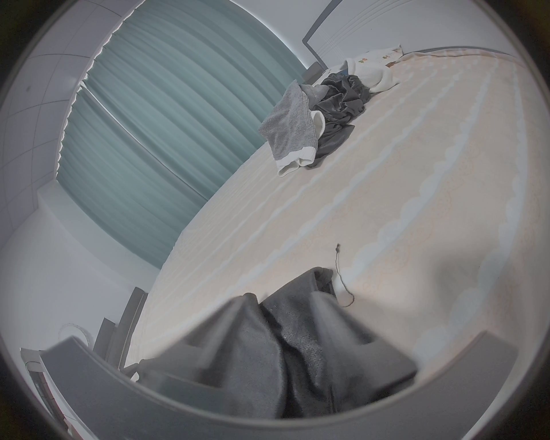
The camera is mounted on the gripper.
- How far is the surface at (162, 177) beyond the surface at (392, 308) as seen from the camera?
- 1287 millimeters
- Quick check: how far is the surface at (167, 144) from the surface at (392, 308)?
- 1811 millimeters
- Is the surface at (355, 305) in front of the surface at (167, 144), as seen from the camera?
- Yes
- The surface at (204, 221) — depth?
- 718 millimeters
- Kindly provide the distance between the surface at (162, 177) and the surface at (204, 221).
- 1180 millimeters
